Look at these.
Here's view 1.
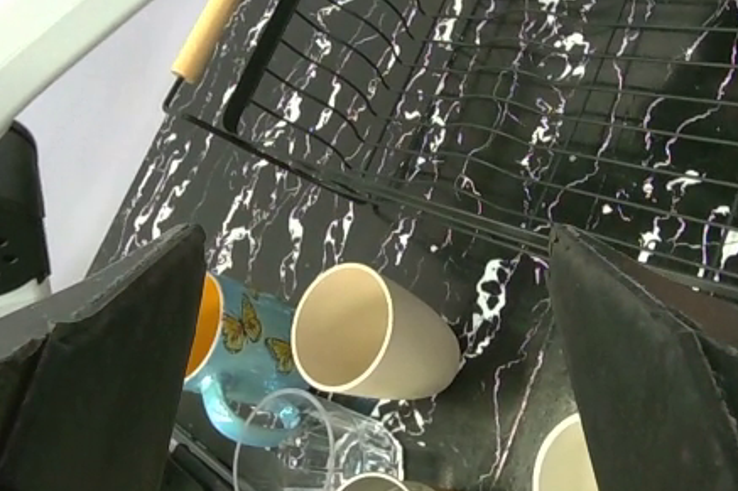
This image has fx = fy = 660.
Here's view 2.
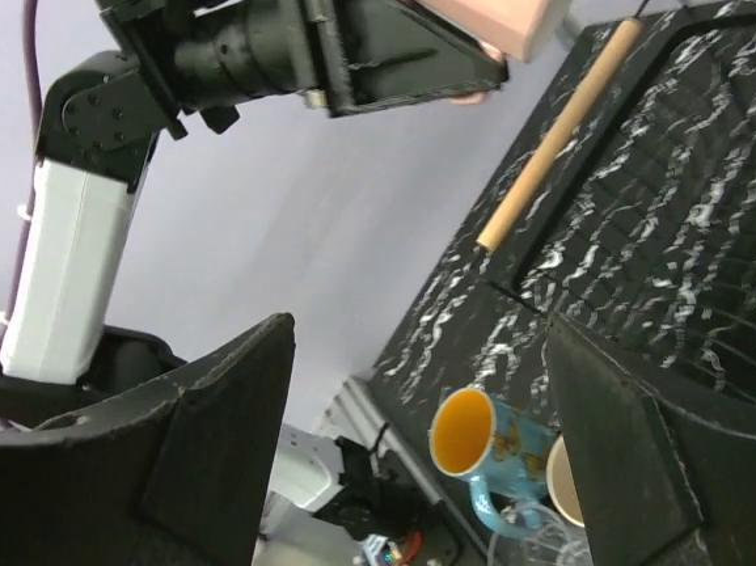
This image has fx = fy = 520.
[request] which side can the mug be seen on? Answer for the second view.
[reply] right
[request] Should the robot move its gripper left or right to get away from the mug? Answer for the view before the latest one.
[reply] right
